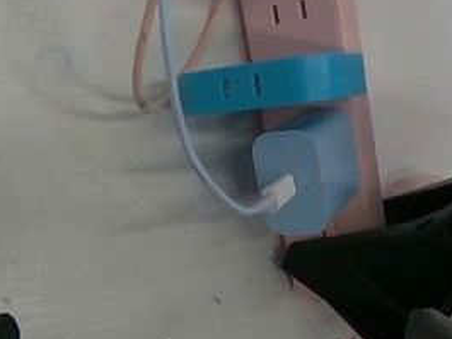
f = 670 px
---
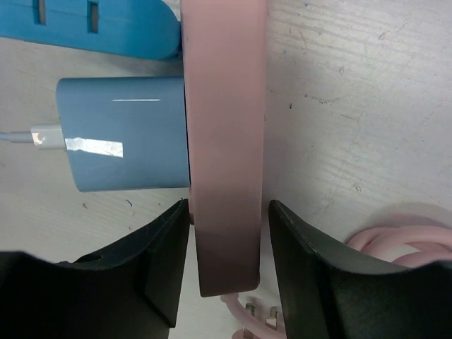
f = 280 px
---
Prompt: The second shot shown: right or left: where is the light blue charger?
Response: left

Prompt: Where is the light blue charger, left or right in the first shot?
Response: right

